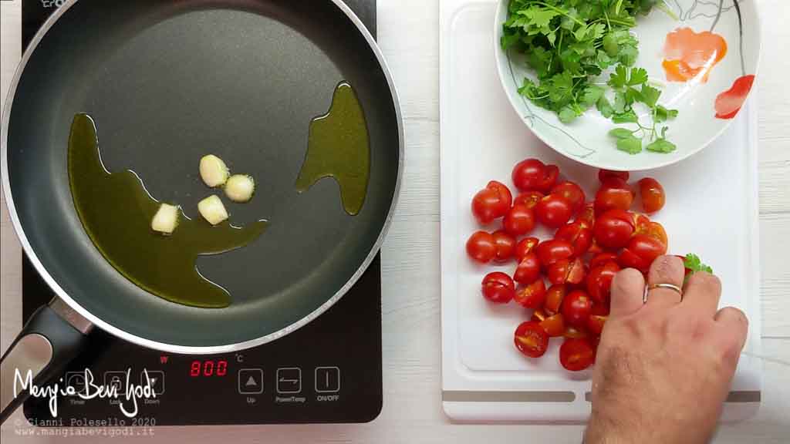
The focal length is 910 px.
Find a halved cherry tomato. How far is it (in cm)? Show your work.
Location: (640, 252)
Endpoints: (618, 262), (662, 243)
Size in pixels = sqrt((662 - 618)**2 + (262 - 243)**2) = 48 px
Real size ~ 3.3 cm
Distance = focal length * real size / size in pixels = 910 * 3.3 / 48 = 62.6 cm
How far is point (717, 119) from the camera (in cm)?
62.5
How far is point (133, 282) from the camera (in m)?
0.65
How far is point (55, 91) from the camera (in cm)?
65.4
